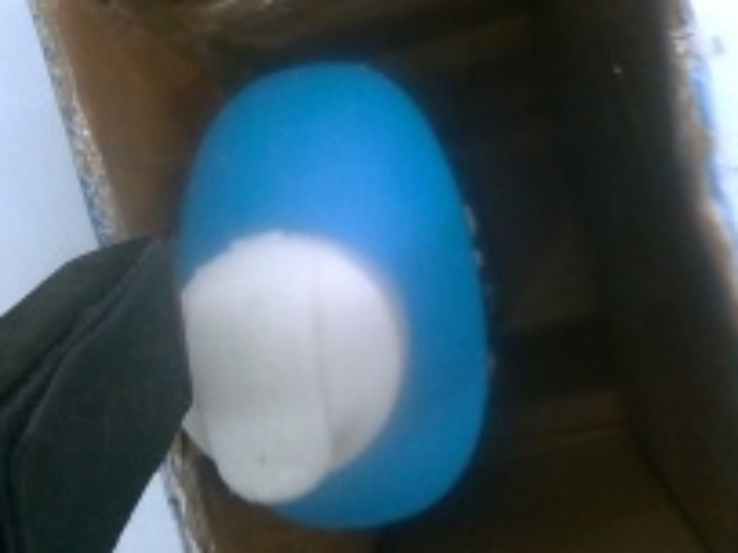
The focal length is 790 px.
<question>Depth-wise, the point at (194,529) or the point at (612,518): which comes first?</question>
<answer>point at (194,529)</answer>
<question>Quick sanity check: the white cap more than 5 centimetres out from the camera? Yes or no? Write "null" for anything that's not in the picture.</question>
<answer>Yes.</answer>
